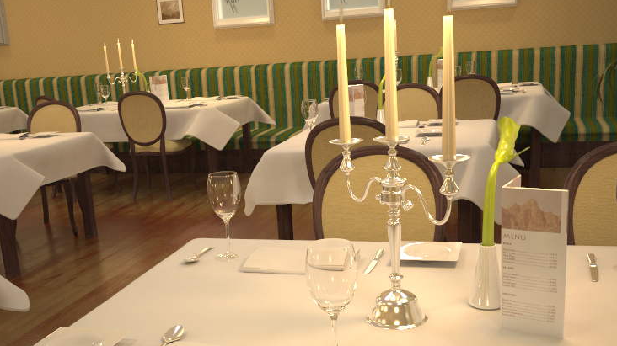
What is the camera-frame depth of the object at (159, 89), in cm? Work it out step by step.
Edge pixels: (161, 75), (164, 103)
True span across the line of sight ≈ 27.1 cm
Apparent span = √((164 - 161)² + (103 - 75)²) = 28 px
Focal length ≈ 750 px
Distance from the camera = focal length × true span / apparent span = 750 × 27.1 / 28 = 725.9 cm
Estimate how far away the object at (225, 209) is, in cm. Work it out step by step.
Edge pixels: (224, 171), (224, 259)
True span across the line of sight ≈ 23.3 cm
Apparent span = 259 - 171 = 88 px
Distance from the camera = focal length × true span / apparent span = 750 × 23.3 / 88 = 198.6 cm
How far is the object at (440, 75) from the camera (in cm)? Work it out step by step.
Edge pixels: (440, 58), (440, 90)
True span across the line of sight ≈ 26.6 cm
Apparent span = 90 - 58 = 32 px
Distance from the camera = focal length × true span / apparent span = 750 × 26.6 / 32 = 623.4 cm
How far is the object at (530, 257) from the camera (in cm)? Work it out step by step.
Edge pixels: (536, 188), (531, 333)
True span across the line of sight ≈ 27.2 cm
Apparent span = √((536 - 531)² + (333 - 188)²) = 145 px
Distance from the camera = focal length × true span / apparent span = 750 × 27.2 / 145 = 140.7 cm
